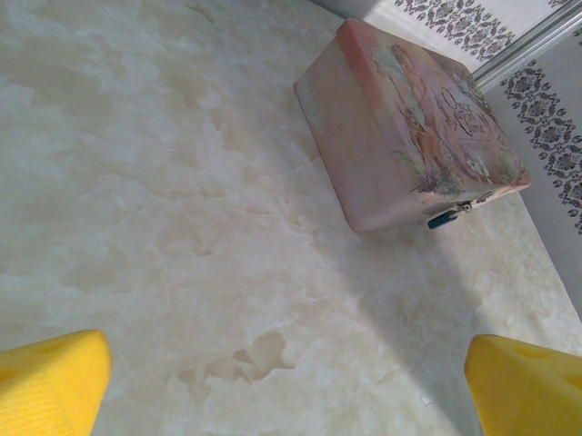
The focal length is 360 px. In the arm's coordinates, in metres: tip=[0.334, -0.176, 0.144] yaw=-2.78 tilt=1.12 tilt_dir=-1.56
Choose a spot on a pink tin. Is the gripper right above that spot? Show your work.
Pink tin: pixel (415, 149)
Spot straight below the gripper: (140, 392)
Offset right in the image ≈ 0.147 m
Offset up in the image ≈ 0.177 m
Image right, in the arm's axes = (cos(yaw), sin(yaw)) = (cos(-2.78), sin(-2.78)) = (-0.935, -0.354)
Image up, in the arm's axes = (-sin(yaw), cos(yaw)) = (0.354, -0.935)
Move = offset right × image right + offset up × image up = 0.147 × (-0.935, -0.354) + 0.177 × (0.354, -0.935) = (-0.075, -0.218) m
Target = tip + move = (0.334, -0.176) + (-0.075, -0.218) = (0.259, -0.394) m
Length of the move = √((-0.075)² + (-0.218)²) = 0.231 m
Lined up (within 0.02 m)? 0.231 ≥ 0.02, so no
